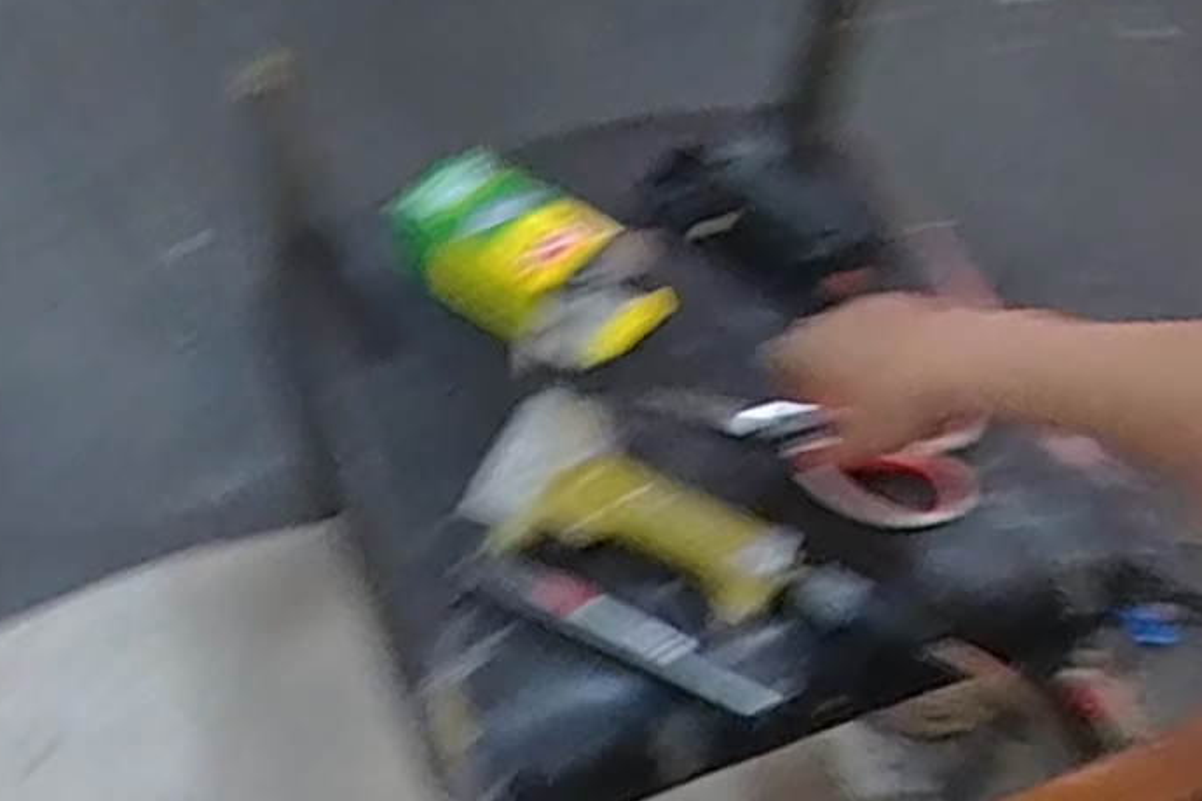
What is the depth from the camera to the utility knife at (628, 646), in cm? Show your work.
Edge pixels: (482, 564), (778, 706)
Real size across the view ≈ 17.3 cm
Size in pixels = √((778 - 482)² + (706 - 564)²) = 328 px
Focal length ≈ 1200 px
Depth = focal length × real size / size in pixels = 1200 × 17.3 / 328 = 63.3 cm
